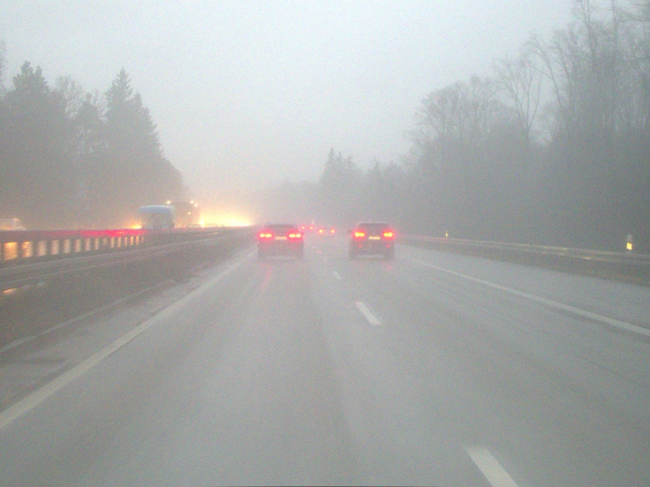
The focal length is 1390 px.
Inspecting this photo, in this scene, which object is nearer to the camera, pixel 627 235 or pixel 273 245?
pixel 627 235

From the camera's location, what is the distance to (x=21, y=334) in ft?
53.9

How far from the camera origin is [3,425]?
401 inches

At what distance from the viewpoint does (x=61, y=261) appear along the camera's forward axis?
25187mm

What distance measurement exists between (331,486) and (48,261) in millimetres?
16610

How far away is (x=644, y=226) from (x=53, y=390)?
30372 millimetres

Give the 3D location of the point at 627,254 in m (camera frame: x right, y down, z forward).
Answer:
(8.74, 0.30, 40.31)

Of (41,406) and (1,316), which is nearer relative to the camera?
(41,406)

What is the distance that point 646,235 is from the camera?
40.3 m

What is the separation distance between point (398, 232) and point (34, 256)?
37.9 m

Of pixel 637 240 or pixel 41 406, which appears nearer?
pixel 41 406

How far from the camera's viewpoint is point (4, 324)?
1685cm

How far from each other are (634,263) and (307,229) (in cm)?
1821

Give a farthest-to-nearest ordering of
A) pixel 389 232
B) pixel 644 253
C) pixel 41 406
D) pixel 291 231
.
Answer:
pixel 389 232, pixel 291 231, pixel 644 253, pixel 41 406

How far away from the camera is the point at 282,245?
55615mm

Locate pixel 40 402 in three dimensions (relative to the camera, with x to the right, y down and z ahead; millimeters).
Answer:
(-2405, 1334, 11742)

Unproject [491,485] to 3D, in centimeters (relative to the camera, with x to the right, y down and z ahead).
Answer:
(97, 139, 809)

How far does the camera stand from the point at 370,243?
195 ft

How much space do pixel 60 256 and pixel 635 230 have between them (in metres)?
20.5

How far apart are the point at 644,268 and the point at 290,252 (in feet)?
61.2

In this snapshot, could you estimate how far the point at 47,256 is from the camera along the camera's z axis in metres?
23.9

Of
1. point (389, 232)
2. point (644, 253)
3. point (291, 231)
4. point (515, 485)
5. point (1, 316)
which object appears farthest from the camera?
point (389, 232)

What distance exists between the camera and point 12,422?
10344 mm
